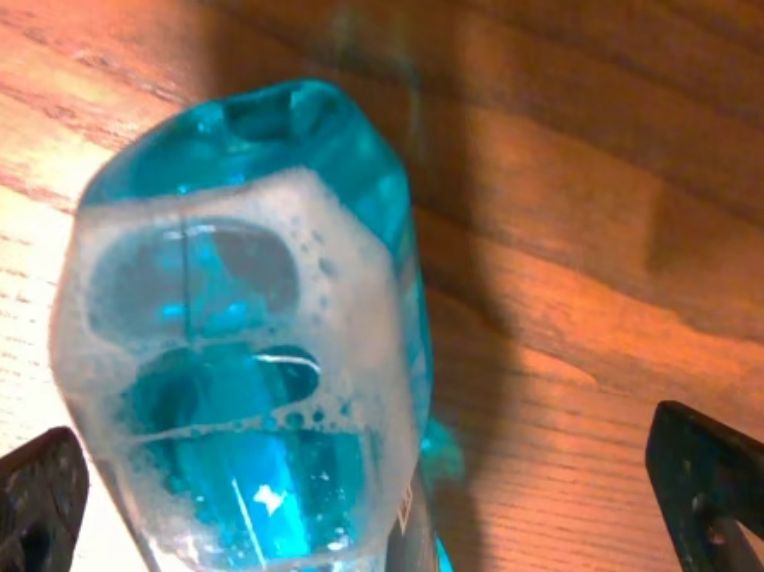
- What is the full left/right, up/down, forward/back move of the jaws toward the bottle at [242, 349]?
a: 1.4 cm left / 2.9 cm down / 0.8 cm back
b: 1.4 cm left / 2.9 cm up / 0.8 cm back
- b
